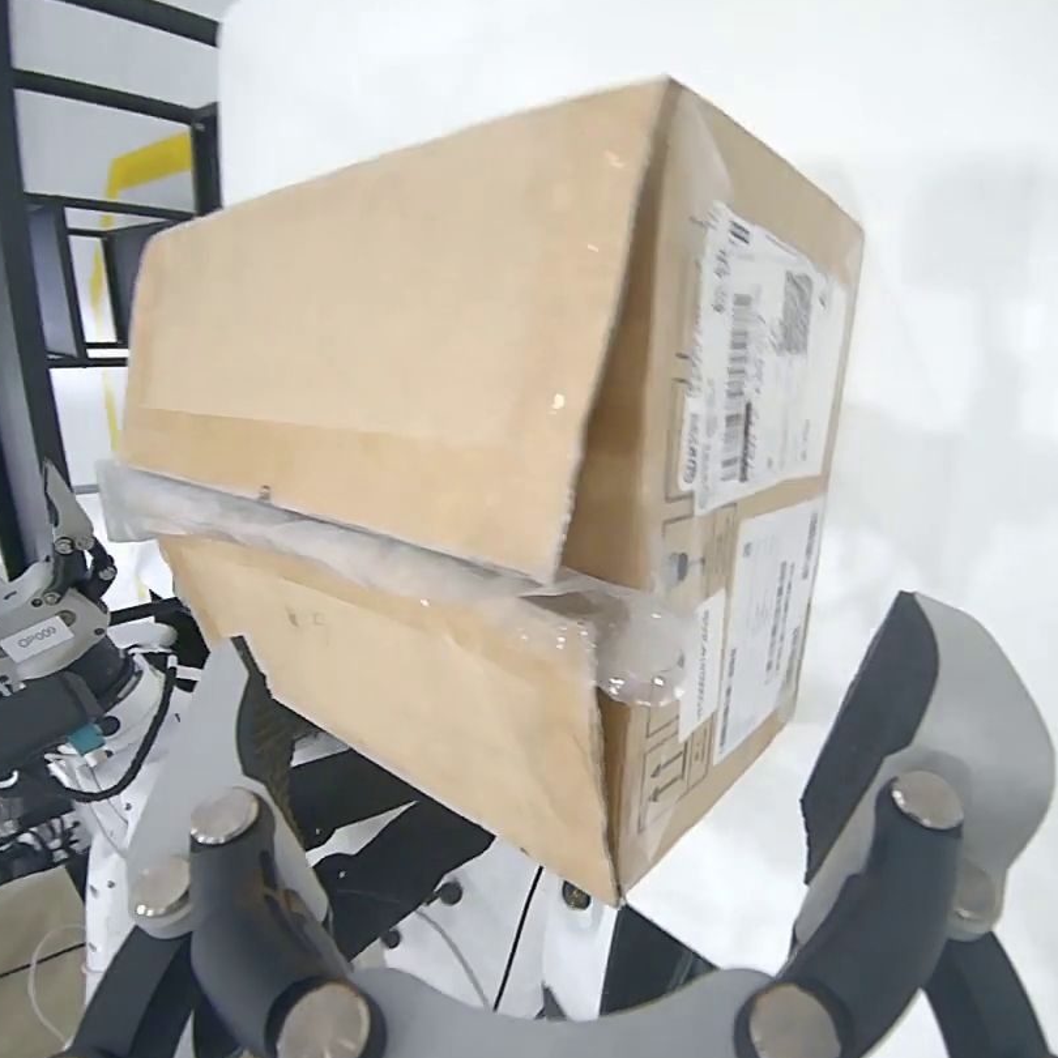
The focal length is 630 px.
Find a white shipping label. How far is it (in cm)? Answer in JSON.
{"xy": [773, 577], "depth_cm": 25.7}
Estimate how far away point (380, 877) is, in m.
1.040
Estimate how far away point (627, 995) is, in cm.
82.4
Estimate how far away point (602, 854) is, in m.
0.206
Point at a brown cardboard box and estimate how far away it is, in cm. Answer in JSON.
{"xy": [541, 344], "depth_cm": 16.2}
